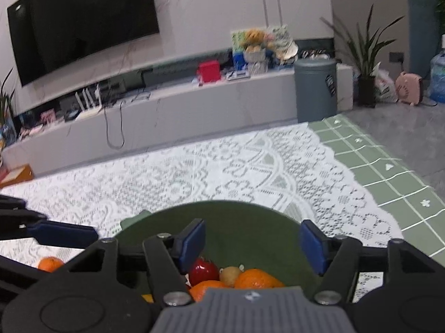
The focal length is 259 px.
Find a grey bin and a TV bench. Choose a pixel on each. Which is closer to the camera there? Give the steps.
Grey bin: at (315, 89), depth ≈ 135.5 cm
TV bench: at (154, 111), depth ≈ 149.7 cm
Depths: 135.5 < 149.7
Closer: grey bin
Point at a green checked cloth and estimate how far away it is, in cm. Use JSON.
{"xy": [412, 194], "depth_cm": 31.3}
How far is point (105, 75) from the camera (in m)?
1.553
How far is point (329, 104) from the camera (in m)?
1.408
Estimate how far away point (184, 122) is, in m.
1.565
